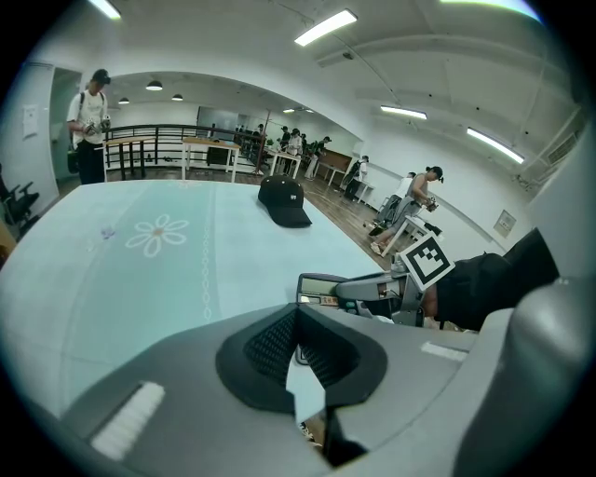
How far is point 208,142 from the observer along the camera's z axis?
187.4 centimetres

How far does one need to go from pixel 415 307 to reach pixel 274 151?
380.5cm

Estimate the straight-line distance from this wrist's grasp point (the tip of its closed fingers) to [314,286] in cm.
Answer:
14.2

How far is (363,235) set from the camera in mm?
2608

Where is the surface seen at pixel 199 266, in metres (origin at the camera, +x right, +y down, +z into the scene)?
(-0.181, 0.058, 0.231)

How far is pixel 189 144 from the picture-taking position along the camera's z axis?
1656mm

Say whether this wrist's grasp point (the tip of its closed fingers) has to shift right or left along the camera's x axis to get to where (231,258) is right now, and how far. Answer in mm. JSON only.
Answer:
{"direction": "left", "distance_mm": 143}

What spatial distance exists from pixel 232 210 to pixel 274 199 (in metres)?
0.142

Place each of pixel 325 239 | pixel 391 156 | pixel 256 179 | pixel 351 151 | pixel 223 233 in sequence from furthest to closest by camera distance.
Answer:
pixel 351 151, pixel 391 156, pixel 256 179, pixel 325 239, pixel 223 233

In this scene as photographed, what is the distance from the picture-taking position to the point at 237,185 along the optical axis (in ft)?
1.984

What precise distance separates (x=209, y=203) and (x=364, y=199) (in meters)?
5.500

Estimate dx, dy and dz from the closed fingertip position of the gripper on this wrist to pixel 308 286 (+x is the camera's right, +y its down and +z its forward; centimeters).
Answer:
(1.4, 3.7, 13.3)

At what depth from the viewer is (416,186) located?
1551mm

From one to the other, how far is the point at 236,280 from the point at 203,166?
12.024 ft

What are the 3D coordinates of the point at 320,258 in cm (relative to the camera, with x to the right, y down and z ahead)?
(6.4, 6.0, 36.5)

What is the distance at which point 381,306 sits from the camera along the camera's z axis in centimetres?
20.4

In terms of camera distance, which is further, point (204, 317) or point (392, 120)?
point (392, 120)

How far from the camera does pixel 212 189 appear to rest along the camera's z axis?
19.78 inches

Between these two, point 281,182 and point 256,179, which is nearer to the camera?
point 281,182

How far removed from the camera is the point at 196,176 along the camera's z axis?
233.6 cm

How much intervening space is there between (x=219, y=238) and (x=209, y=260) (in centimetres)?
7.3

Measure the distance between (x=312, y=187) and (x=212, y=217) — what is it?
163.23 inches

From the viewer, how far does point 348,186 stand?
469.1 cm

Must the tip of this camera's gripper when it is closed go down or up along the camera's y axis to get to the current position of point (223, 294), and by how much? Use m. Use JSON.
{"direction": "down", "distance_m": 0.044}

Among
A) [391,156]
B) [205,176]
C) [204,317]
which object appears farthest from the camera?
[391,156]

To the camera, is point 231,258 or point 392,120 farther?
point 392,120

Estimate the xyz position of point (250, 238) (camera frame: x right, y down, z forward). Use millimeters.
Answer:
(-113, 7, 343)
